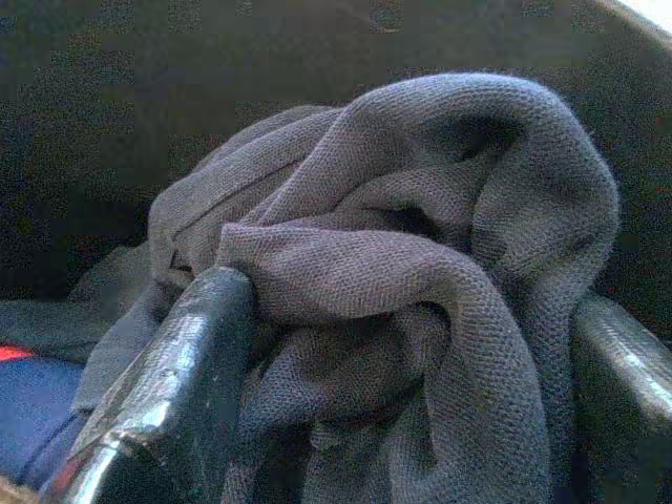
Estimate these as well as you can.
Are the camera and pixel [319, 270] separated by more than 20 centimeters? -> no
Pixel [557, 414] is how far from the camera? Tell me briefly. -> 7.4 centimeters, roughly.
Report the depth value at pixel [594, 218]. Tell me briefly. -> Looks like 7.0 centimeters.
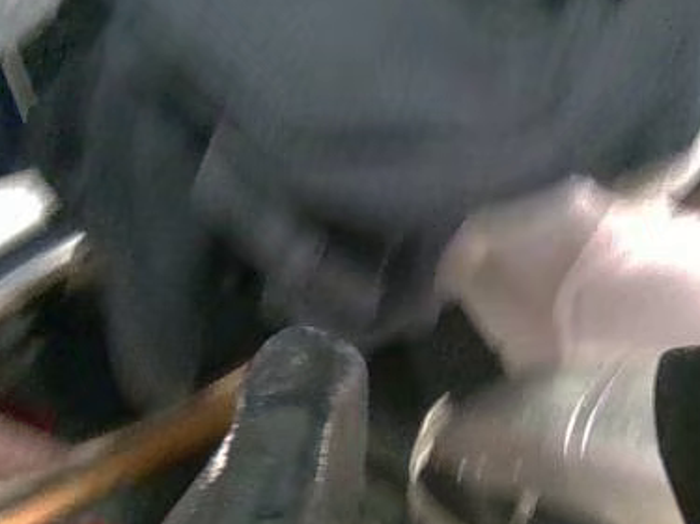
Are the camera and pixel [217, 62] separated by more than 6 centimeters? -> yes
Pixel [568, 437] is how far from the camera? Tell me briefly. -> 42.4 centimeters, roughly.
Report the depth value at pixel [549, 429]. Tell me briefly. -> Looks like 43.1 centimeters.
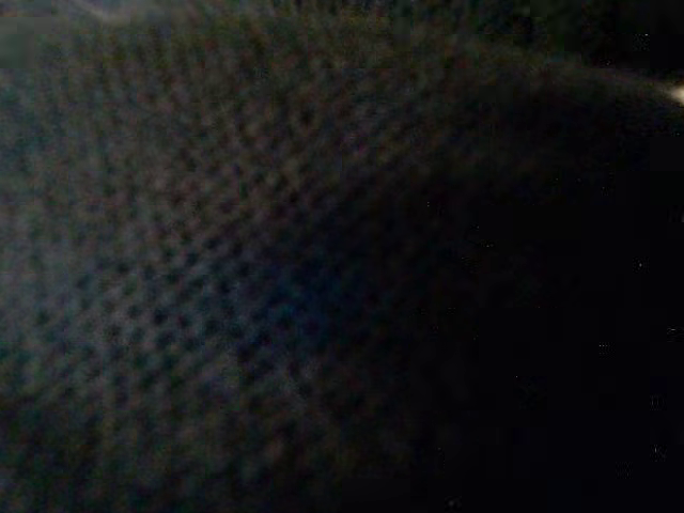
Are the camera and pixel [498, 98] separated by more than 14 centimeters? -> no
Pixel [452, 340] is how far from the camera? Tell me briefly. -> 6.8 centimeters, roughly.
Report the depth value at pixel [156, 37]. Tell me briefly. -> Looks like 7.3 centimeters.
